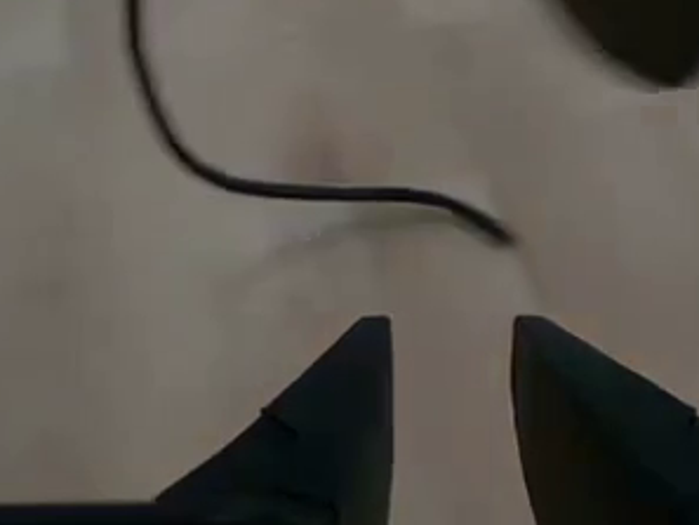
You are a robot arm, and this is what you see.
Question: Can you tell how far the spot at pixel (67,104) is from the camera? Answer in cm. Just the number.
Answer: 27

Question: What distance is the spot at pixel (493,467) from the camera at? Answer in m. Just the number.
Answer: 0.20

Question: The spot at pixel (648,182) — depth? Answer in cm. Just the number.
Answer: 25

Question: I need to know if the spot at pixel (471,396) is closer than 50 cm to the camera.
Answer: yes

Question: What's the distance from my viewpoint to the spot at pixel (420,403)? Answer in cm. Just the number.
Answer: 21

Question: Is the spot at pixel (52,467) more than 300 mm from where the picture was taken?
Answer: no

